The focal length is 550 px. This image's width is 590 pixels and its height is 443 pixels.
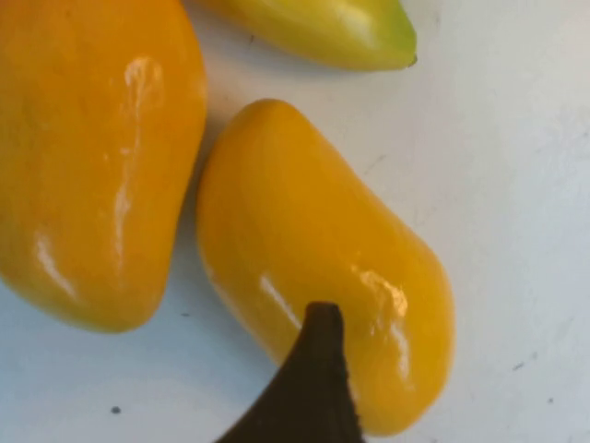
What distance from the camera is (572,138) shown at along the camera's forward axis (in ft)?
0.676

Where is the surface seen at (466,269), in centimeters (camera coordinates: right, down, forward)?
(6.6, 1.5, 21.2)

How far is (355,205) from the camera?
0.536ft

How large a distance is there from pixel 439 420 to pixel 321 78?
0.141 metres

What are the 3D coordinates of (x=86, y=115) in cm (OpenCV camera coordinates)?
(-5.0, -2.8, 13.7)

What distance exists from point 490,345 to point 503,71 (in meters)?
0.104

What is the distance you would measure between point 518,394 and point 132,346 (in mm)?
153

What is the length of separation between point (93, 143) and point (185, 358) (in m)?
0.097

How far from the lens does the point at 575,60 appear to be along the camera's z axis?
0.656 feet

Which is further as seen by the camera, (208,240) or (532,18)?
(532,18)

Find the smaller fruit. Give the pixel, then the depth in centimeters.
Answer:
(322, 257), 15.6 centimeters

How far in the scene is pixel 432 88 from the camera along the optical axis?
197mm

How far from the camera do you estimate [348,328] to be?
157 millimetres

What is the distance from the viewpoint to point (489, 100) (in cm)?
20.0

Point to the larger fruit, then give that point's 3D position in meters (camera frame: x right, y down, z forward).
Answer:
(91, 157), at (-0.050, -0.018, 0.140)

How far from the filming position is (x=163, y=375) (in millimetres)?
207

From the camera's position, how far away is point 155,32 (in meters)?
0.140

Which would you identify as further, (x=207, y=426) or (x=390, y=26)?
(x=207, y=426)

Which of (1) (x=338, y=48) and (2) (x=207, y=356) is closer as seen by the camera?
(1) (x=338, y=48)
